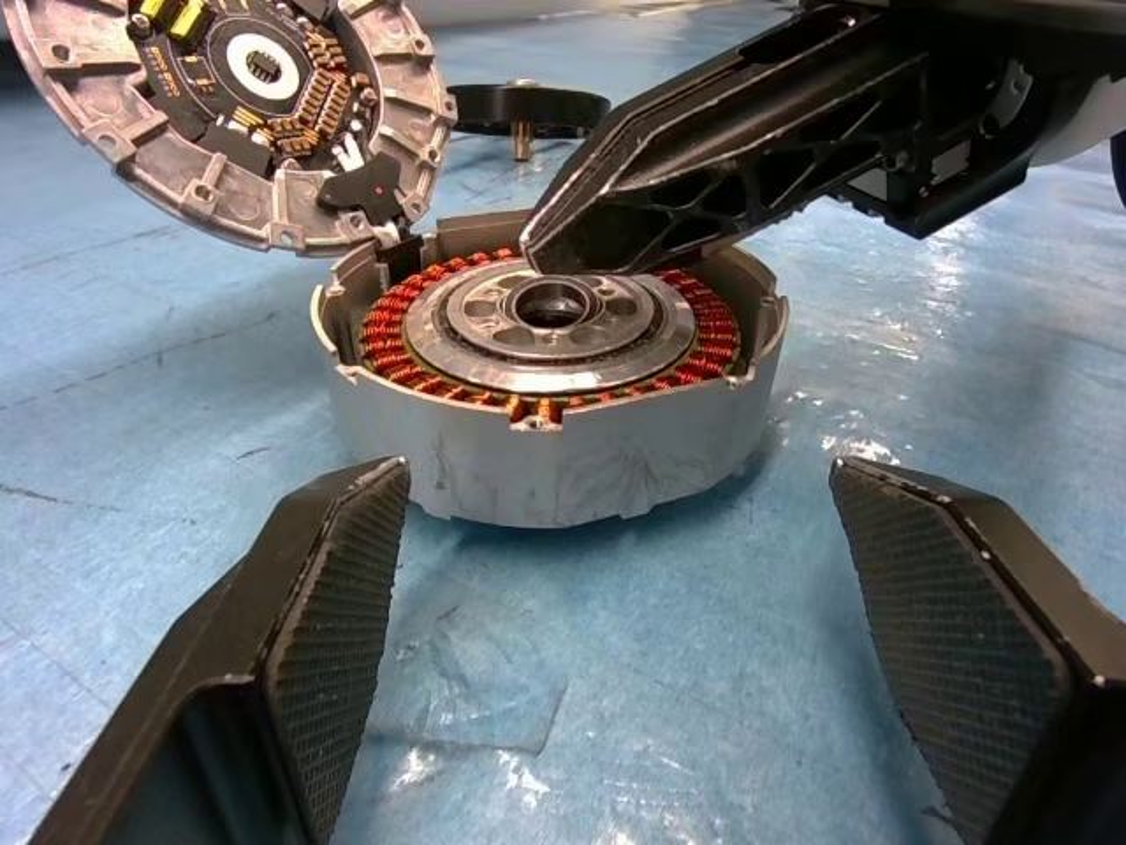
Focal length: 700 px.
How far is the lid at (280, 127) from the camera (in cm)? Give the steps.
True span ≈ 8.7 cm
Edge pixels: (69, 127), (451, 127)
Span in pixels = 451 − 69 = 382 px
Depth = focal length × true span ÷ span in pixels = 700 × 8.7 ÷ 382 = 15.9 cm
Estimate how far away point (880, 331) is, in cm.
20.4
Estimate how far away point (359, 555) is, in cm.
8.6
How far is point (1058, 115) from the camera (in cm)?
12.4
